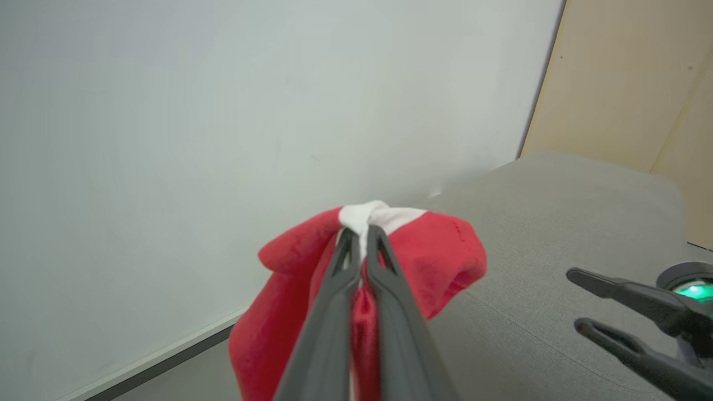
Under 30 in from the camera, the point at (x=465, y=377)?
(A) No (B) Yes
(B) Yes
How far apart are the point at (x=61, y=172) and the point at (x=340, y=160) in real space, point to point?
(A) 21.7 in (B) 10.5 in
(A) 21.7 in
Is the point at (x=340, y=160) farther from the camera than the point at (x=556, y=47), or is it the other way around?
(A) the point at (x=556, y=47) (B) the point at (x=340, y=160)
(A) the point at (x=556, y=47)
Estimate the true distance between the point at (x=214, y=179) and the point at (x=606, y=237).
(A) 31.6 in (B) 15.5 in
(A) 31.6 in
